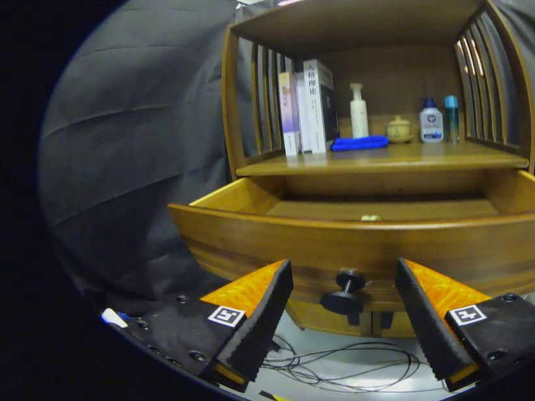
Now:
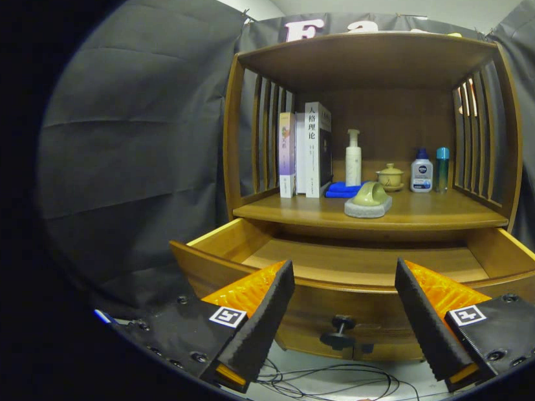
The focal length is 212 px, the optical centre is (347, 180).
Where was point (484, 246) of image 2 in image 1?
[505, 193]
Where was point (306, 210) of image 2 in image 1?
[313, 161]
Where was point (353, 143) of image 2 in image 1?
[357, 97]
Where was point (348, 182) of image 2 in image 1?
[355, 135]
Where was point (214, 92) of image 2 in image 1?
[214, 73]
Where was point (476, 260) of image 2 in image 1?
[497, 211]
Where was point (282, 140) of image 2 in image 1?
[283, 98]
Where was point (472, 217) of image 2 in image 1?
[489, 157]
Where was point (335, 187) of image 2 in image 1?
[342, 141]
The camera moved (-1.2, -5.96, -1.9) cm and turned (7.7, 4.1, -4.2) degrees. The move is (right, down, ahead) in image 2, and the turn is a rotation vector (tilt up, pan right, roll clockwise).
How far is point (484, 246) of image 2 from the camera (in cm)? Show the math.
Match in image 1: (505, 193)
Lens distortion: too large to triangulate
Estimated depth ≈ 33.8 cm
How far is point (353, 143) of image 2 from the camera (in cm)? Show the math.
Match in image 1: (357, 97)
Lens distortion: too large to triangulate
Estimated depth ≈ 57.4 cm
